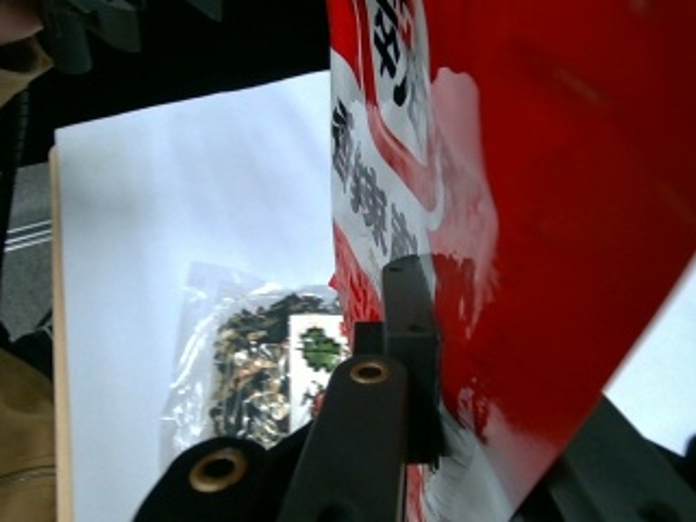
the point at (553, 464) observed depth:
5.8cm
the point at (75, 303) behind the red pouch seen at (579, 196) (depth):
35.0cm
the red pouch seen at (579, 196) → the point at (75, 303) length:
42.5cm
the point at (312, 148) depth estimate:
50.2cm
